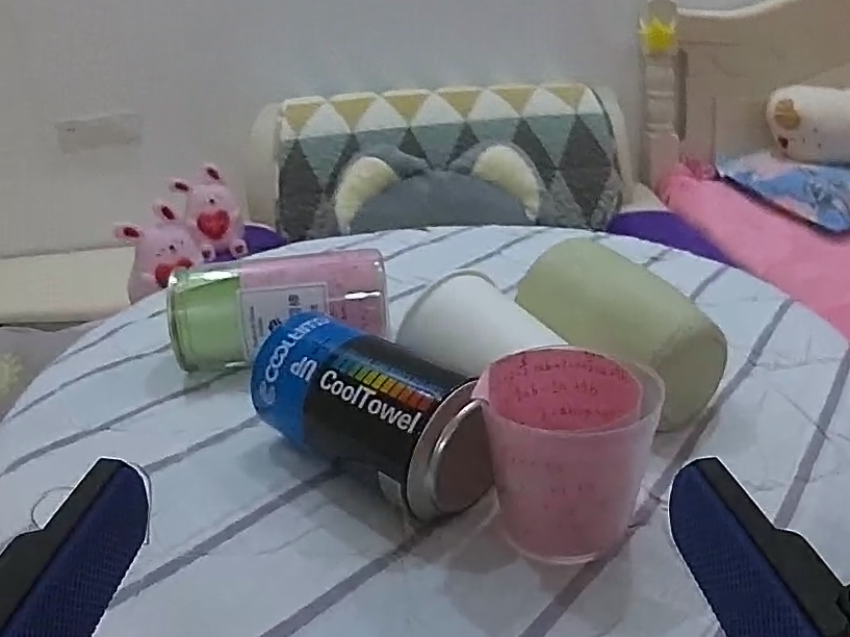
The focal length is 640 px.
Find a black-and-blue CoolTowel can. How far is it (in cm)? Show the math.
Pixel: (340, 391)
Edge pixels: (345, 465), (414, 354)
Apparent size = sqrt((414 - 345)^2 + (465 - 354)^2) = 131 px
True size ≈ 5.5 cm
Distance from the camera = focal length * true size / apparent size = 640 * 5.5 / 131 = 26.9 cm
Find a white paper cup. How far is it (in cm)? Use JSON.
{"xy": [461, 325], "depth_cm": 30.6}
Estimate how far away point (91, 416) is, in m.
0.34
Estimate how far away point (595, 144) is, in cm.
116.5
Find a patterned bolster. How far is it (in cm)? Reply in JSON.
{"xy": [560, 123], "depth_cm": 118.1}
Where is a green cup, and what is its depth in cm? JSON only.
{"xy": [600, 302], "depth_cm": 30.8}
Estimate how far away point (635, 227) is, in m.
1.05
